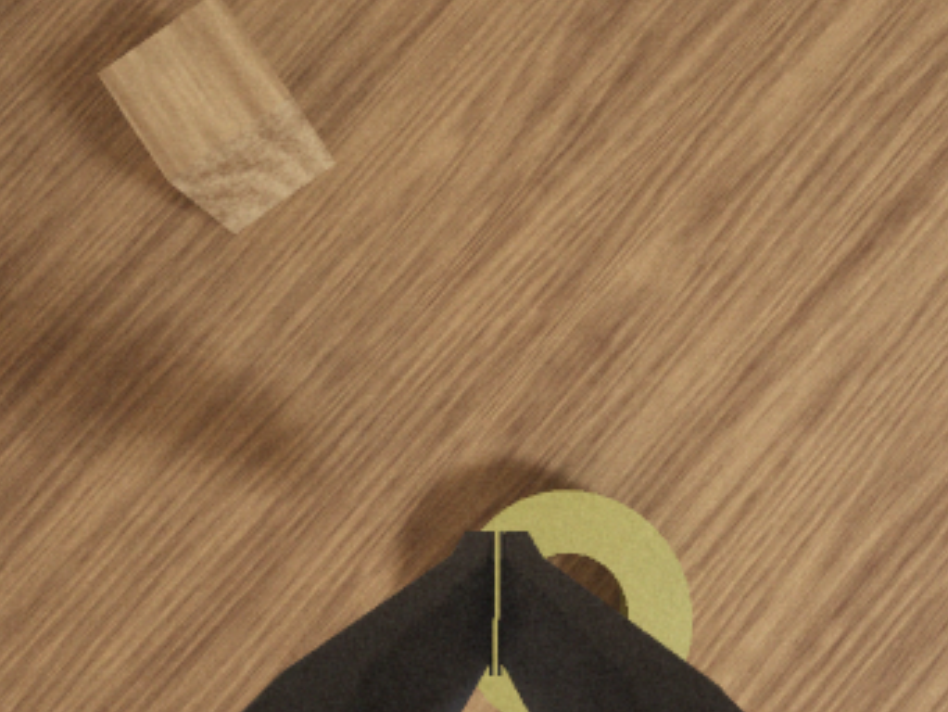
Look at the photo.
Q: Tell me the horizontal and vertical moves to align the end effector with the block near x=218, y=115.
A: Relative to where the gripper currently aims, the block near x=218, y=115 lies 3.2 in to the left and 4.8 in up.
Q: Would a 0.9 in advance of the TCP along its approach vector fall short of the block near x=218, y=115? Return a boolean.
A: True
